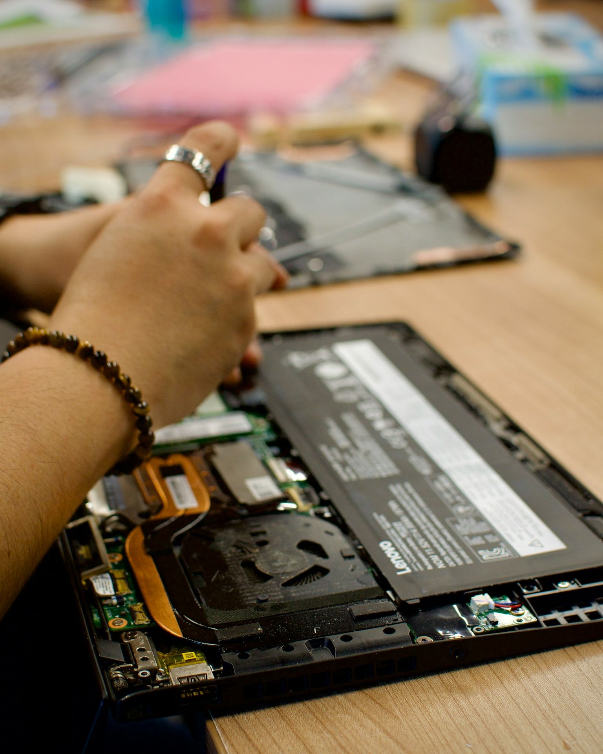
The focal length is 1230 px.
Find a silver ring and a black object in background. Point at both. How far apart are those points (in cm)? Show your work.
Silver ring: at (193, 162), depth ~ 58.1 cm
Black object in background: at (352, 218), depth ~ 80.7 cm
Gap across the image ~ 8.4 cm
Depth gap = 80.7 - 58.1 = 22.6 cm
Distance = sqrt(gap across the image**2 + depth gap**2) = sqrt(8.4**2 + 22.6**2) = 24.1 cm
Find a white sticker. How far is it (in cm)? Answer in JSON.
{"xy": [448, 451], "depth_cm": 54.8}
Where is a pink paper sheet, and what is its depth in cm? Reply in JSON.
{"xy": [244, 76], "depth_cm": 110.1}
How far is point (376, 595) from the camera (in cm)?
47.5
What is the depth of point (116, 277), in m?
0.55
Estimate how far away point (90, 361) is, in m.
0.52
